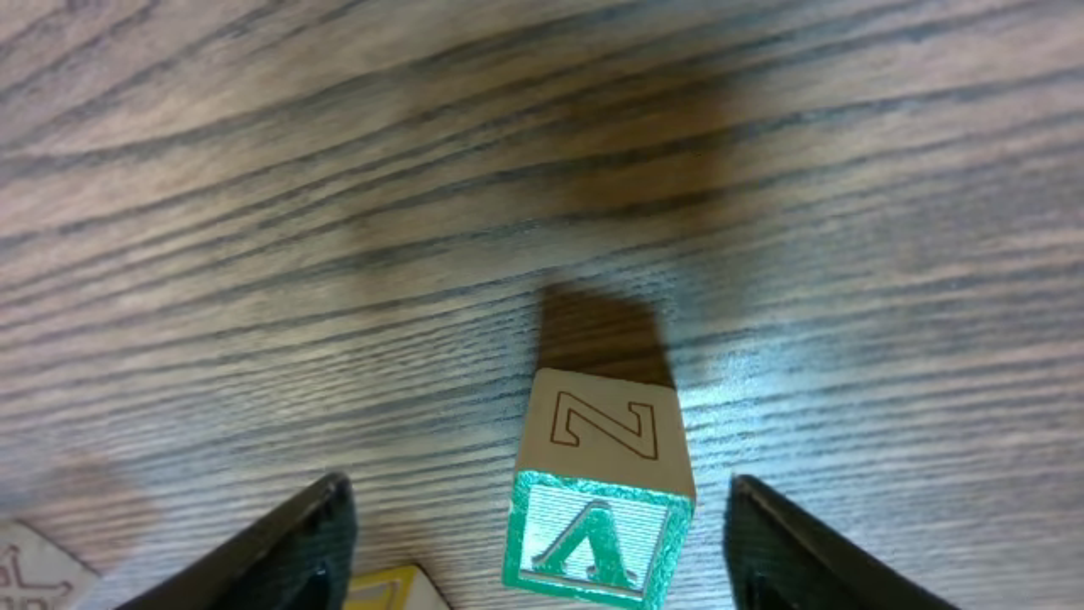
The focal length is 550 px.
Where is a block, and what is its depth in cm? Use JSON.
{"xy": [603, 490], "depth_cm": 8.9}
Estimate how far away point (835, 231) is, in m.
0.10
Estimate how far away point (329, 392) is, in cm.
12.4
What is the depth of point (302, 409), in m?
0.13
